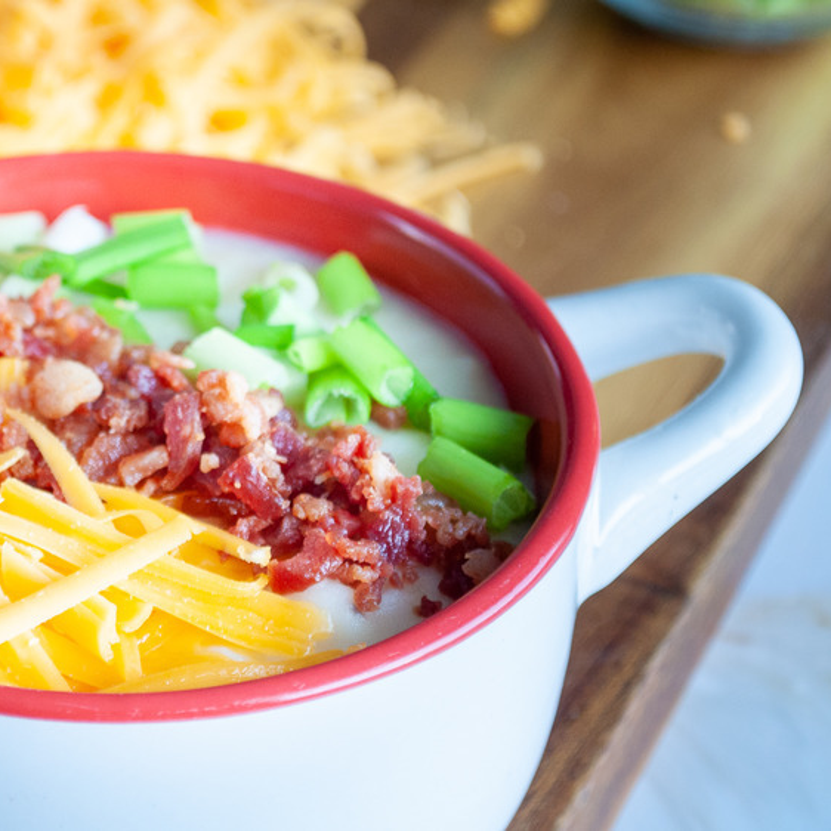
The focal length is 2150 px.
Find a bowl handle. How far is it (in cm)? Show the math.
Position in the image: (695, 428)
Endpoints: (583, 599), (722, 277)
Size in the image = sqrt((722 - 583)^2 + (599 - 277)^2) = 351 px
Real size: about 4.5 cm
Distance from the camera = focal length * real size / size in the image = 2150 * 4.5 / 351 = 27.6 cm
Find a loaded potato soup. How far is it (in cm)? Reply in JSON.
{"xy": [102, 457], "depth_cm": 28.3}
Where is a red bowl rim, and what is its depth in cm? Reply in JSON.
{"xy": [123, 706], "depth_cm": 23.2}
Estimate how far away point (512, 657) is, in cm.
25.1
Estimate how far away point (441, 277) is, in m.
0.31
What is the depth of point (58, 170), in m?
0.33
